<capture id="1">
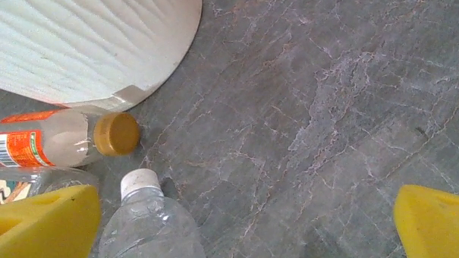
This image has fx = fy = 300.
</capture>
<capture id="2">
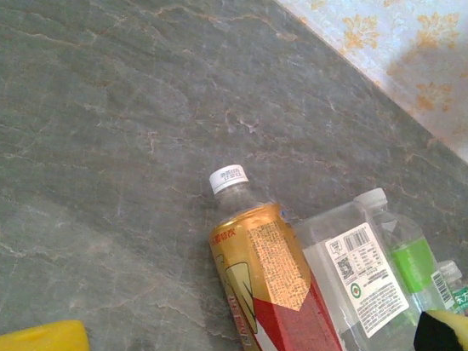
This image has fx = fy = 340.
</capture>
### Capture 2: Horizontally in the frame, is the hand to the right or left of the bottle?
left

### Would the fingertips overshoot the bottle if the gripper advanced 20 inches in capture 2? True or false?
true

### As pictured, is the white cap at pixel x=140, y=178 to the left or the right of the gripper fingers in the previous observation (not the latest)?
left

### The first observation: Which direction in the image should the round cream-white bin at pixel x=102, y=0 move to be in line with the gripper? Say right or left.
right

